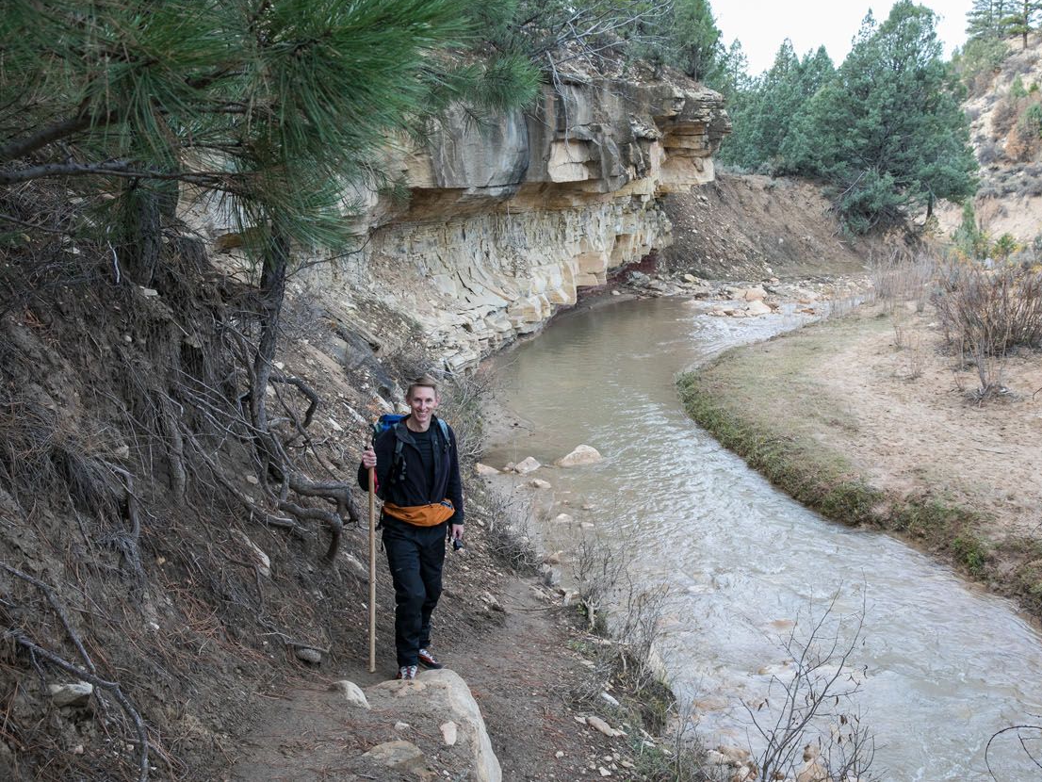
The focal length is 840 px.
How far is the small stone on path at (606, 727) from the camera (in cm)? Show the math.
Endpoints: (587, 716), (623, 736)
Actual size ~ 23.6 cm
Size in pixels = sqrt((623 - 587)**2 + (736 - 716)**2) = 41 px
Depth = focal length * actual size / size in pixels = 840 * 23.6 / 41 = 483.5 cm
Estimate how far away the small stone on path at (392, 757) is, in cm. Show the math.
Endpoints: (365, 752), (430, 774)
Actual size ~ 28.8 cm
Size in pixels = sqrt((430 - 365)**2 + (774 - 752)**2) = 69 px
Depth = focal length * actual size / size in pixels = 840 * 28.8 / 69 = 350.6 cm
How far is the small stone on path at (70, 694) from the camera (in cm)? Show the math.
Endpoints: (48, 694), (93, 690)
Actual size ~ 15.9 cm
Size in pixels = sqrt((93 - 48)**2 + (694 - 690)**2) = 45 px
Depth = focal length * actual size / size in pixels = 840 * 15.9 / 45 = 296.8 cm
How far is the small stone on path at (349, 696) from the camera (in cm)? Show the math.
Endpoints: (335, 681), (370, 707)
Actual size ~ 20.5 cm
Size in pixels = sqrt((370 - 335)**2 + (707 - 681)**2) = 44 px
Depth = focal length * actual size / size in pixels = 840 * 20.5 / 44 = 391.4 cm
